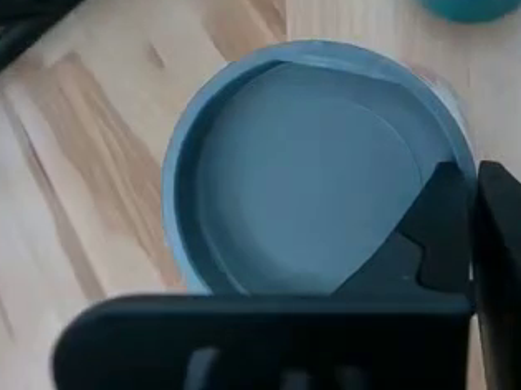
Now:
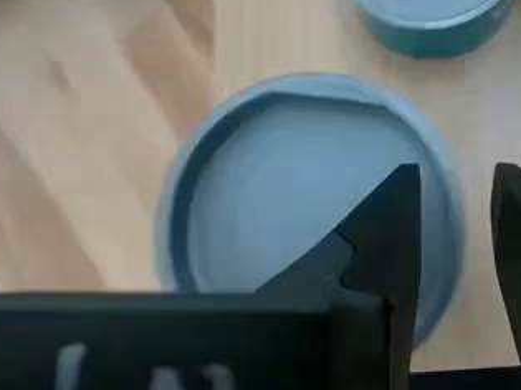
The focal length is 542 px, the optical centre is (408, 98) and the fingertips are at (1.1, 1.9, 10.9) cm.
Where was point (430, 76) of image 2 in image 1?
[473, 38]
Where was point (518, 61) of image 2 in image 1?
out of view
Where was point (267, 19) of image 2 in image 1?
out of view
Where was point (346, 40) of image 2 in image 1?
[399, 9]
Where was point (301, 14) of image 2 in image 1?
out of view
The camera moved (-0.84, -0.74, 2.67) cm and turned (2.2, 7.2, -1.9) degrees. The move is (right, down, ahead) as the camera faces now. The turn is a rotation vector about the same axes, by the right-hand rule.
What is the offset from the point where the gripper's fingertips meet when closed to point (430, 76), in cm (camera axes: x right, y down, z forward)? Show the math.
Same point in image 1: (473, 38)
Lens distortion: small
Without the rotation = (473, 38) rotated by (-2.2, -7.2, 1.9) degrees = (406, 60)
Parallax in x = 406 - 430 = -24 px
Pixels from centre = 406 - 408 = -2 px
Depth = (focal length * move right - pixels from centre * move ahead) / parallax = (542 * (-0.84) - (-2) * 2.67) / (-24) = (-455.28 - (-5.34)) / (-24) = -449.94 / (-24) = 18.7 cm
Right of the camera = (x - centre x) * depth / focal length = (430 - 408) * 18.7 / 542 = 0.8 cm
Down from the camera = (y - centre y) * depth / focal length = (76 - 98) * 18.7 / 542 = -0.8 cm
Offset = (right, down, depth) - fingertips = (0.8, -0.8, 18.7) - (1.1, 1.9, 10.9) = (-0.3, -2.7, 7.8) cm
Between the fingers? no
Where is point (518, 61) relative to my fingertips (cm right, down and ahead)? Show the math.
Same point in image 1: out of view, so can't triangulate
Estimated depth ~ 18.6 cm
Right of the camera = (x - centre x) * depth / focal length = (518 - 408) * 18.6 / 542 = 3.8 cm
Down from the camera = (y - centre y) * depth / focal length = (61 - 98) * 18.6 / 542 = -1.3 cm
Offset = (right, down, depth) - fingertips = (3.8, -1.3, 18.6) - (1.1, 1.9, 10.9) = (2.7, -3.2, 7.7) cm
Between the fingers? no
